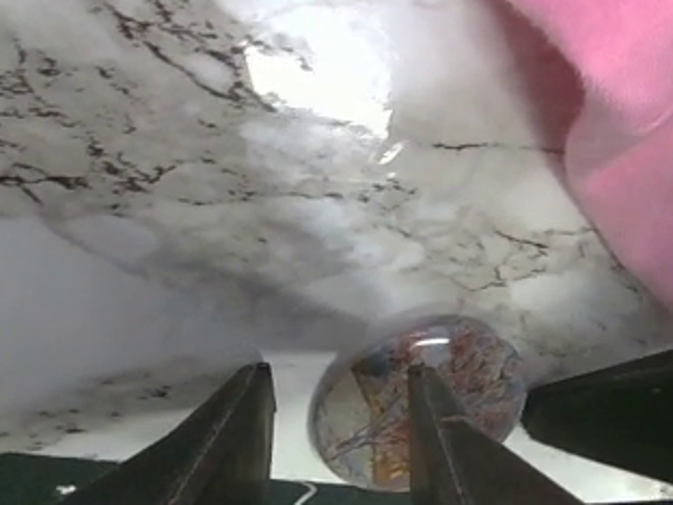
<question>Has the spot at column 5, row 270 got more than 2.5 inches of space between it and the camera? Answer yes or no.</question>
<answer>Yes</answer>
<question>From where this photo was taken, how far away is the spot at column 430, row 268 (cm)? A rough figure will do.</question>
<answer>15 centimeters</answer>
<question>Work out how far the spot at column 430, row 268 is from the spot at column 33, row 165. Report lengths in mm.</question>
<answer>69 millimeters</answer>
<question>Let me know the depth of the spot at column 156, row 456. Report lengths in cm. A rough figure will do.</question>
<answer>10 centimeters</answer>
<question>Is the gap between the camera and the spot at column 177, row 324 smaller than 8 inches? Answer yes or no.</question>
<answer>Yes</answer>
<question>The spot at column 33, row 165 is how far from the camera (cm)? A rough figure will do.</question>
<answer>11 centimeters</answer>
